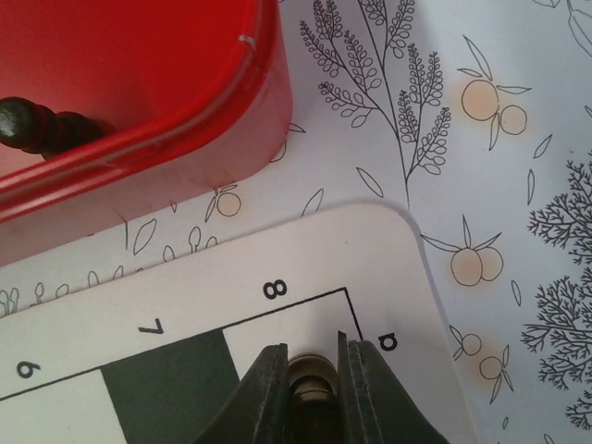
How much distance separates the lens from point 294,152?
0.369ft

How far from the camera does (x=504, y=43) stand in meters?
0.11

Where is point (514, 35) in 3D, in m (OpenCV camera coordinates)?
(0.062, -0.053, 0.109)

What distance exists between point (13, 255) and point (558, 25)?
162mm

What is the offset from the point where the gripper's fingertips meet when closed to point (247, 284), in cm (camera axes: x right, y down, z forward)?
(-1.9, -1.7, 1.8)

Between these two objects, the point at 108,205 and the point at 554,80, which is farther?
the point at 554,80

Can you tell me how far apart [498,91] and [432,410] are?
0.304 ft

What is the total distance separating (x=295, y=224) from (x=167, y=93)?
1.97 inches

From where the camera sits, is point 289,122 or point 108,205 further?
point 289,122

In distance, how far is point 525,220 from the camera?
11.0 centimetres

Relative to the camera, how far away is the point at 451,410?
11.1cm

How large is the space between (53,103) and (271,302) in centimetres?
8.2

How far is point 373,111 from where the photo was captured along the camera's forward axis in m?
0.11

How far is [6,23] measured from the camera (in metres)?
0.11

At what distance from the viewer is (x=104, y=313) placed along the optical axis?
11.4cm

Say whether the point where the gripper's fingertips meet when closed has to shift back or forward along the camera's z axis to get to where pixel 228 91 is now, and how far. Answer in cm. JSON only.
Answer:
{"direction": "back", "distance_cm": 3.8}

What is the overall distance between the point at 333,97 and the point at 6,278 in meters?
0.11

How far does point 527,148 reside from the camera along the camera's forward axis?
11.0 cm

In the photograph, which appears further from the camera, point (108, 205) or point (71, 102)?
point (71, 102)

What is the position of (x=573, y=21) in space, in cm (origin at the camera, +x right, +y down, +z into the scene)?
(7.9, -5.7, 10.9)

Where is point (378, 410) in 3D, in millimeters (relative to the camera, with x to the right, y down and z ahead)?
(13, 29, 60)

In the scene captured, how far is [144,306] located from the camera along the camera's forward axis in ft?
0.37

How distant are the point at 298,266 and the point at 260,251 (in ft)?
0.04

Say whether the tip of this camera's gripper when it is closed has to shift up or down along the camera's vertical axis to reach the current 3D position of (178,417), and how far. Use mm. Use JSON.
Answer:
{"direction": "down", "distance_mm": 21}

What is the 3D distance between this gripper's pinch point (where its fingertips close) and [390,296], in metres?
0.03
